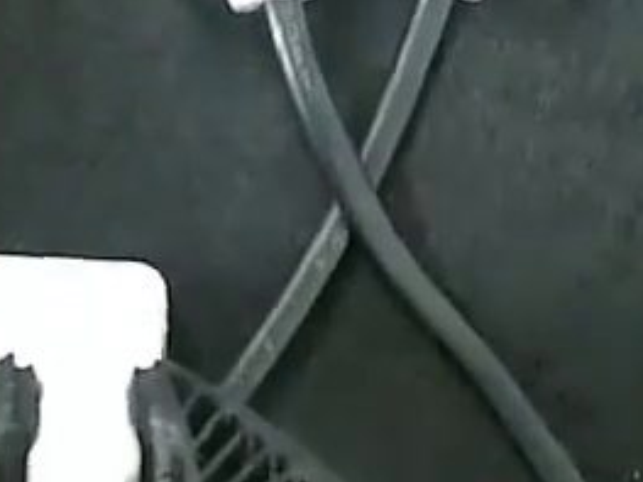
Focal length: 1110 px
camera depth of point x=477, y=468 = 163 mm
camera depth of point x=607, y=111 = 160 mm
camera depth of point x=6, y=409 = 116 mm
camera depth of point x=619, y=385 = 162 mm
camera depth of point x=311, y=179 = 159 mm
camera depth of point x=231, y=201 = 159 mm
